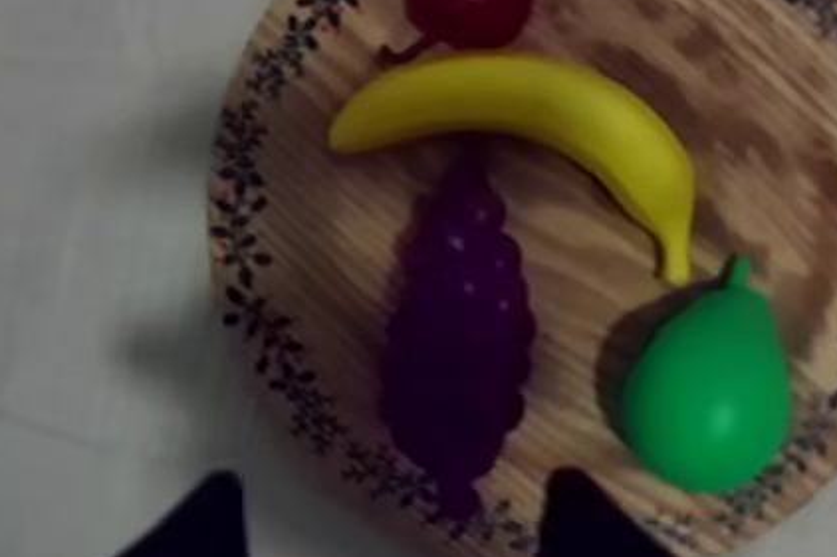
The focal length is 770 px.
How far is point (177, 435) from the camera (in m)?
0.325
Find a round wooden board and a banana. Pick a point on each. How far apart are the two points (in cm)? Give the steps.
Round wooden board: pixel (730, 32), depth ≈ 28.2 cm
Banana: pixel (536, 100), depth ≈ 26.4 cm
Gap across the image ≈ 9.5 cm
Depth gap = 28.2 − 26.4 = 1.8 cm
Straight-line distance = √(gap across the image² + depth gap²) = √(9.5² + 1.8²) = 9.7 cm
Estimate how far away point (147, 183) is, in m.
0.319
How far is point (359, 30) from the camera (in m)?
0.297
